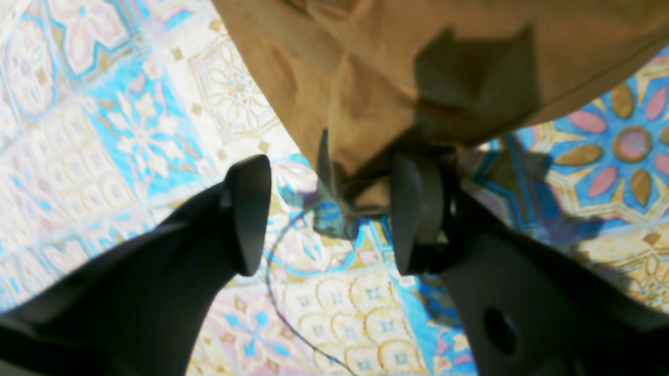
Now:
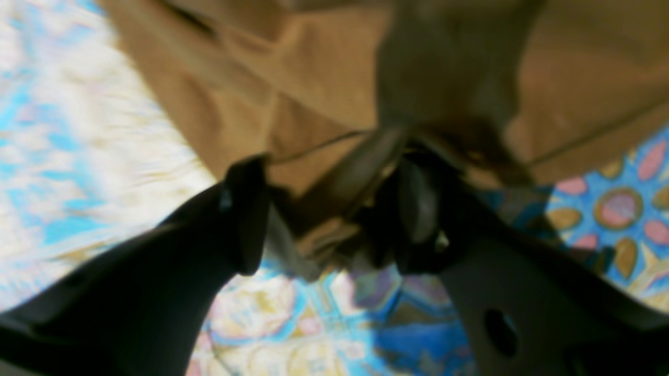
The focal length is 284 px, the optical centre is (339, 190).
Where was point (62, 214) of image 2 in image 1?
[165, 170]
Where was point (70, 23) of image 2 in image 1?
[177, 9]
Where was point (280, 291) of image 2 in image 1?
[346, 226]
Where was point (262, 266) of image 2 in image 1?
[330, 206]
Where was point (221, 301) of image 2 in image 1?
[296, 237]
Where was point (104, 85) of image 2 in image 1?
[203, 59]
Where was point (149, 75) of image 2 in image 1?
[243, 48]
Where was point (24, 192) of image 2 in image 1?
[132, 154]
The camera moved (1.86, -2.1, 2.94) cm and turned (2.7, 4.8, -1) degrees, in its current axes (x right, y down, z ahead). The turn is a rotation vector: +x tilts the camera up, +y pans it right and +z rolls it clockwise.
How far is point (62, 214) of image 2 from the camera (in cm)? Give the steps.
In image 1: (165, 170)
Lens distortion: small
Without the rotation = (165, 170) rotated by (-2.7, -4.8, 1) degrees = (131, 179)
Shift in x = 131 - 62 = 69 px
Pixels from centre = 131 - 339 = -208 px
Depth = (focal length * move right - pixels from centre * move ahead) / shift = (284 * 1.86 - (-208) * 2.94) / 69 = (528.24 - (-611.52)) / 69 = 1139.76 / 69 = 16.5 cm
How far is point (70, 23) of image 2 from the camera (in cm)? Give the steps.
In image 1: (177, 9)
Lens distortion: small
Without the rotation = (177, 9) rotated by (-2.7, -4.8, 1) degrees = (152, 15)
Shift in x = 152 - 70 = 82 px
Pixels from centre = 152 - 339 = -187 px
Depth = (focal length * move right - pixels from centre * move ahead) / shift = (284 * 1.86 - (-187) * 2.94) / 82 = (528.24 - (-549.78)) / 82 = 1078.02 / 82 = 13.1 cm
